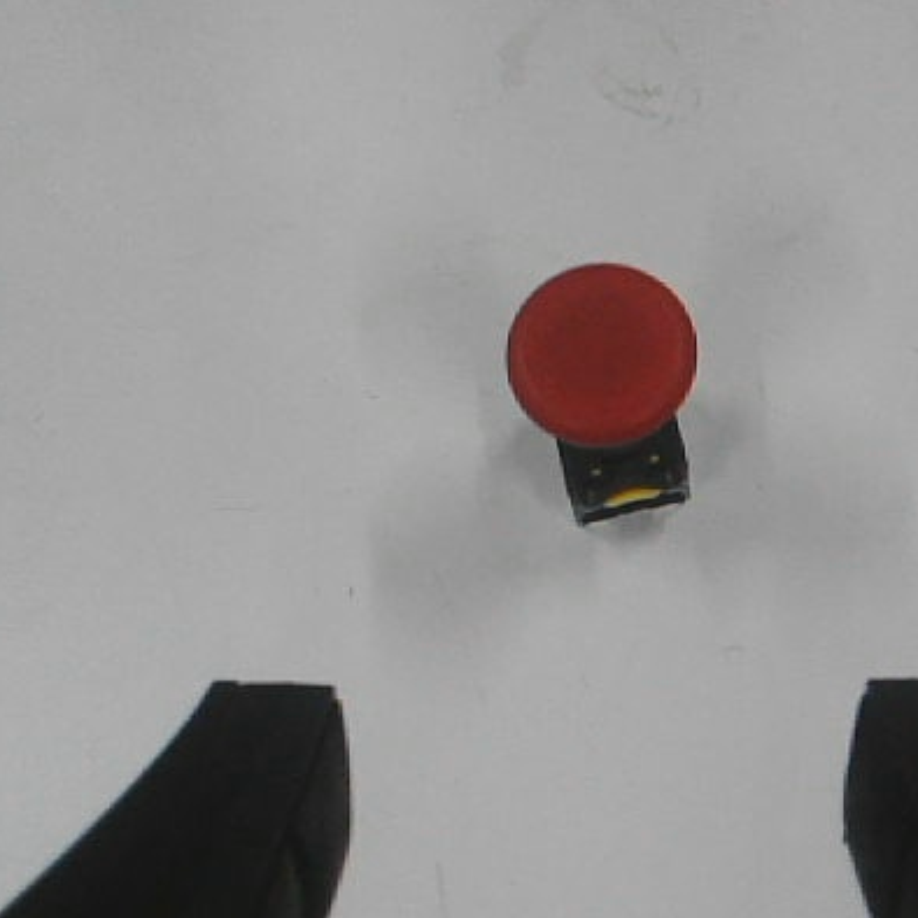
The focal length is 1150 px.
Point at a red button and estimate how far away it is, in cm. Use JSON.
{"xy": [599, 355], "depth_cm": 22.7}
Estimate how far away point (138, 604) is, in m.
0.295
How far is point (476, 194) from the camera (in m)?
0.325
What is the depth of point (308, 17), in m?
0.342
